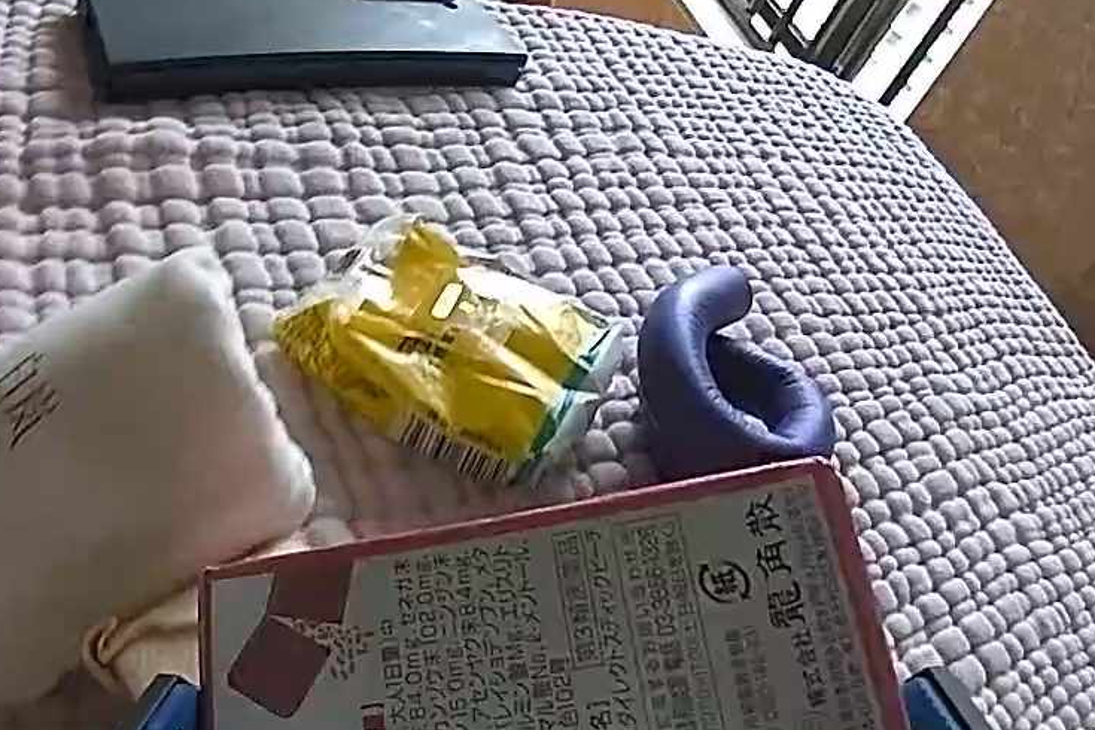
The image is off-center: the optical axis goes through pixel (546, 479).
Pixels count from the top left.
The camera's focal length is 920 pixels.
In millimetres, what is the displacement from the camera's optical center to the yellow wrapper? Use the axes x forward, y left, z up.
(210, 24, 23)

